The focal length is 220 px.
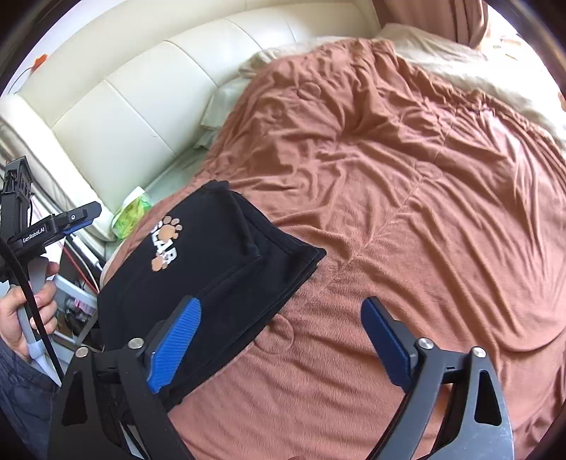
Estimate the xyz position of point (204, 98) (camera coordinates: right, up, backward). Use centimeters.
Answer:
(-21.8, 39.2, -51.4)

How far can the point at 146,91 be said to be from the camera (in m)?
0.433

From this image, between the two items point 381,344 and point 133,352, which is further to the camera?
point 381,344

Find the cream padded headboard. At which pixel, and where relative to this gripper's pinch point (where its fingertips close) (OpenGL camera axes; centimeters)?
(142, 99), offset (-38.1, 41.3, -30.2)

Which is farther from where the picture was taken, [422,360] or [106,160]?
[106,160]

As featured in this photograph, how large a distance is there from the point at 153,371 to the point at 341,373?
229mm

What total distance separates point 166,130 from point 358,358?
25.30 inches

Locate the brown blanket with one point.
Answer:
[407,177]

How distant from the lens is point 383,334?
9.6cm

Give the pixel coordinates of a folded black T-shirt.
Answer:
[219, 255]

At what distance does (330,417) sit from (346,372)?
6.1 cm

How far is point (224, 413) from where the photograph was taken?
22.2 cm

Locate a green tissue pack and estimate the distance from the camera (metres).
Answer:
(133, 212), 0.526 metres

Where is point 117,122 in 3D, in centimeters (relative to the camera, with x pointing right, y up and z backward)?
(-43.3, 30.5, -41.2)

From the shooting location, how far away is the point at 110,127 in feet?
1.327

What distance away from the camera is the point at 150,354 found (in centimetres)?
7.0

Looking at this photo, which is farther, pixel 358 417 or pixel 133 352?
pixel 358 417

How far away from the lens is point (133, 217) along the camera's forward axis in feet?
1.721

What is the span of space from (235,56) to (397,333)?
0.779 m

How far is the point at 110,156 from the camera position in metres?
0.427

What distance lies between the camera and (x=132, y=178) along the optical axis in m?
0.485
